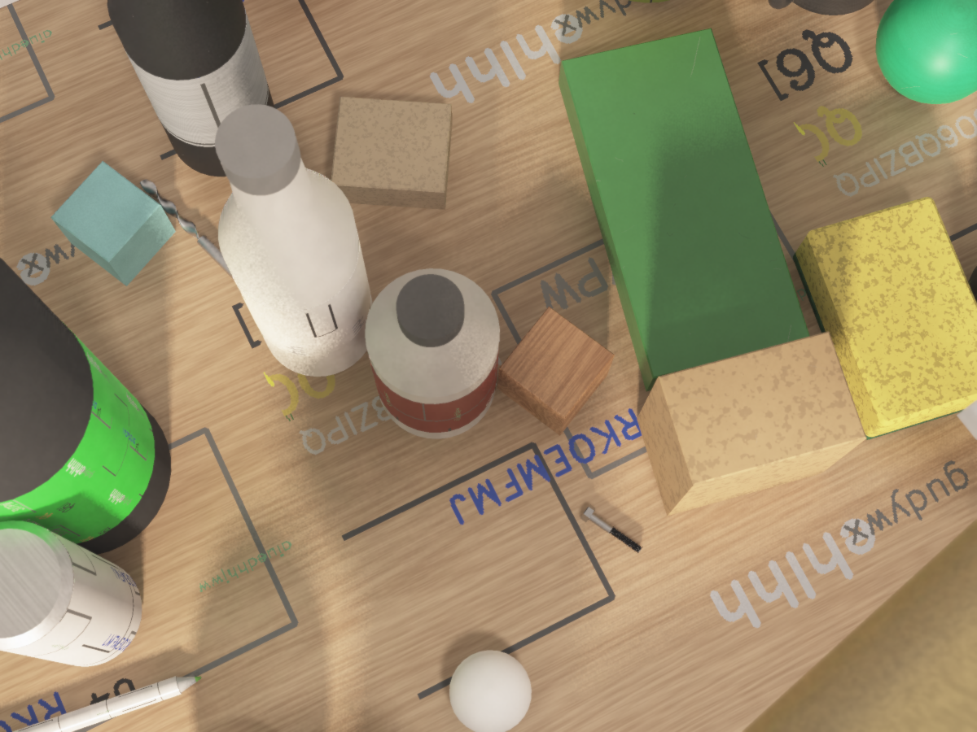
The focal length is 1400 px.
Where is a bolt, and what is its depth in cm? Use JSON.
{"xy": [608, 528], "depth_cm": 71.1}
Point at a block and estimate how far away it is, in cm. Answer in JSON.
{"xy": [114, 223], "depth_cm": 71.5}
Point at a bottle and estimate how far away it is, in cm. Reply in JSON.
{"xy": [291, 246], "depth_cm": 57.8}
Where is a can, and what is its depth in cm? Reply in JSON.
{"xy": [63, 599], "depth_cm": 57.4}
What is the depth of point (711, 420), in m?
0.643
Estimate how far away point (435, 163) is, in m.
0.742
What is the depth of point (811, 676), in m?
0.291
